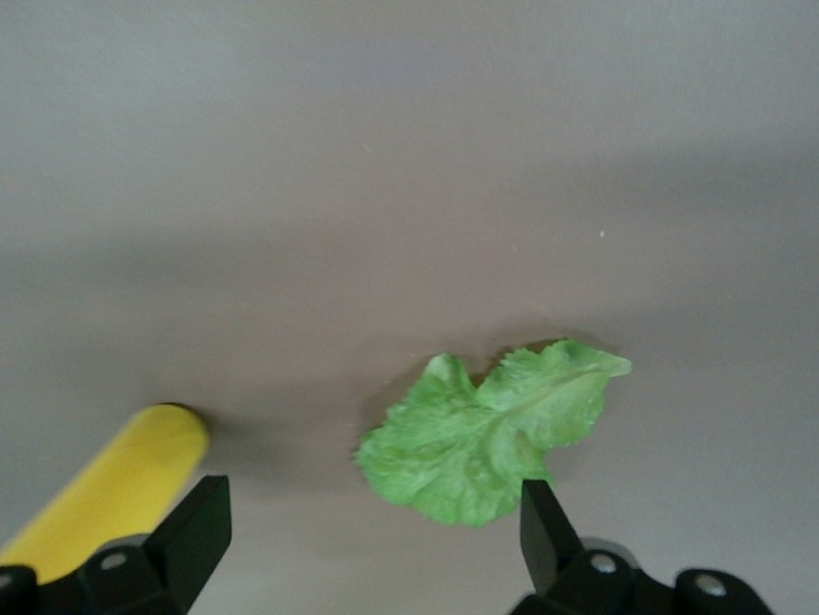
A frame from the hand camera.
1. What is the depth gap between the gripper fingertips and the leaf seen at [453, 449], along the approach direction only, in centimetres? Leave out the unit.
12.9
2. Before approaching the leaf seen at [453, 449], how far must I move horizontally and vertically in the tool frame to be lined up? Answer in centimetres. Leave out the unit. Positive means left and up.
(-3.7, -3.9)
